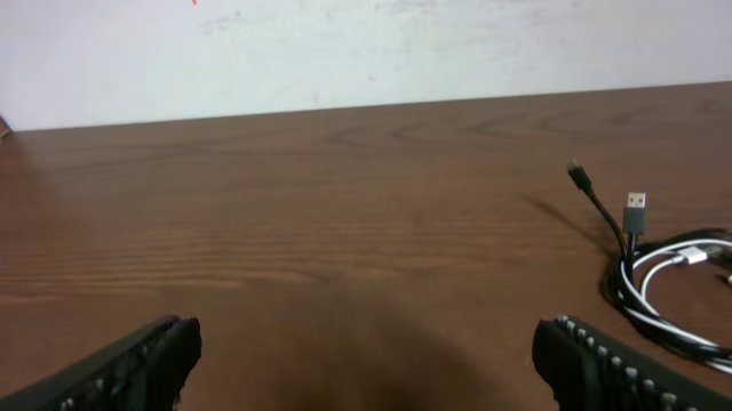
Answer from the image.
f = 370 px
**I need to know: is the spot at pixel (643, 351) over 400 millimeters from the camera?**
no

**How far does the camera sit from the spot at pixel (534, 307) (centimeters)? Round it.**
I'd say 28 centimeters.

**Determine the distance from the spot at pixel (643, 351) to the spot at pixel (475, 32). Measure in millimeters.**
Close to 448 millimeters.

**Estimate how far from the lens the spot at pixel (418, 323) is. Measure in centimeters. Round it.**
The camera is 28 centimeters from the spot at pixel (418, 323).

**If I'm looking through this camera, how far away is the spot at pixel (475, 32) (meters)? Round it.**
That's 0.53 meters.

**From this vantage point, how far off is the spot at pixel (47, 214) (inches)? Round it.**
Around 16 inches.

